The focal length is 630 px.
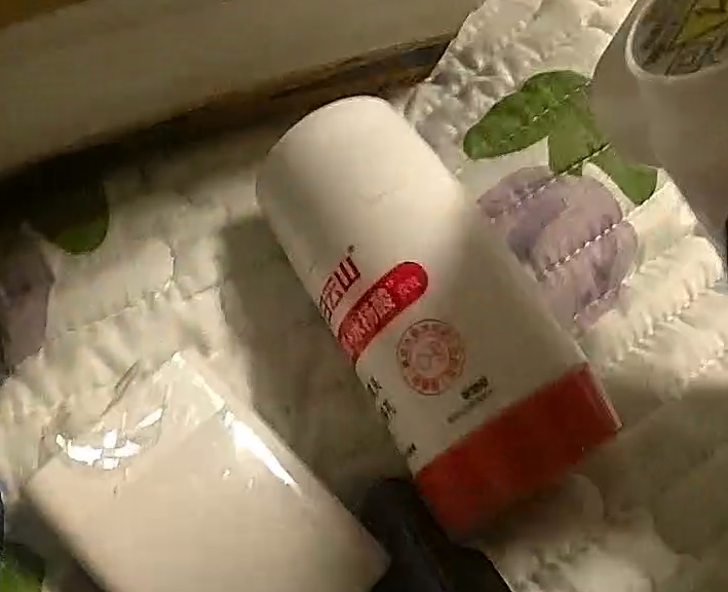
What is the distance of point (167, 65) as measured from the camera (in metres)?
0.106

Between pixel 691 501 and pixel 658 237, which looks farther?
pixel 658 237

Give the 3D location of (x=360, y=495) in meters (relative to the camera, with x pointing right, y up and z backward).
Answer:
(0.001, -0.035, -0.110)

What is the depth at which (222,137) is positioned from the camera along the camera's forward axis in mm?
140

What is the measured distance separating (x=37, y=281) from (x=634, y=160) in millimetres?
110

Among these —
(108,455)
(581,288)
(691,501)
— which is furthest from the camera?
(581,288)

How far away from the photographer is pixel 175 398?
95 millimetres

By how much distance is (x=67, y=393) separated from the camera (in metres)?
0.105

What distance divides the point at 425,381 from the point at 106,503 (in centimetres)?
5.2

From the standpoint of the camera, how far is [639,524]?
4.24 inches

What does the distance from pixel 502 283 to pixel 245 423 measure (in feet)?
0.151

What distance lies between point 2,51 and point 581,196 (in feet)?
0.380

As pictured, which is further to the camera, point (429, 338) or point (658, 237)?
point (658, 237)

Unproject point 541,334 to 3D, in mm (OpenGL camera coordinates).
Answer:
(27, -5, -93)

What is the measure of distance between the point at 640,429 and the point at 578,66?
83 mm

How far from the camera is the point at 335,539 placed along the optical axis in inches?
3.78

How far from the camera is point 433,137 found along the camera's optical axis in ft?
0.489

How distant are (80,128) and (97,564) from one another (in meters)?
0.079

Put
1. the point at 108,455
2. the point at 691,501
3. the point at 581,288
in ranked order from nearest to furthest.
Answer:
the point at 108,455 → the point at 691,501 → the point at 581,288

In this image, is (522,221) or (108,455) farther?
(522,221)

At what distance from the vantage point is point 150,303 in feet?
0.389

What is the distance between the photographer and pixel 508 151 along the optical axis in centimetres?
13.8

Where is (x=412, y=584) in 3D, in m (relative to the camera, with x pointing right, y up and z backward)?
(0.010, -0.044, -0.093)
